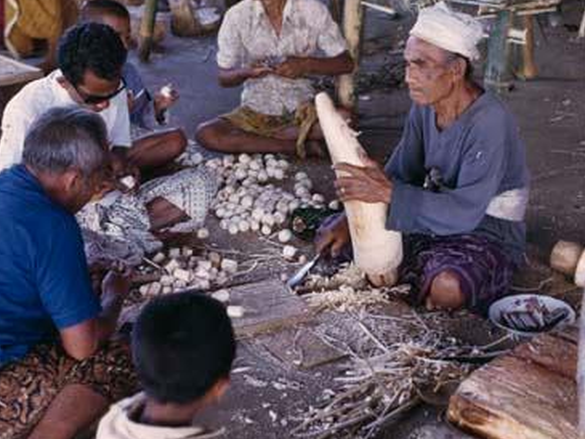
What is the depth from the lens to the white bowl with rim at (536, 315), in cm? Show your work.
Edges: (489, 321), (572, 307)
Physical size across the view ≈ 29.2 cm
Apparent size = √((572 - 489)² + (321 - 307)²) = 84 px
Focal length ≈ 950 px
Depth = focal length × physical size / apparent size = 950 × 29.2 / 84 = 330.2 cm
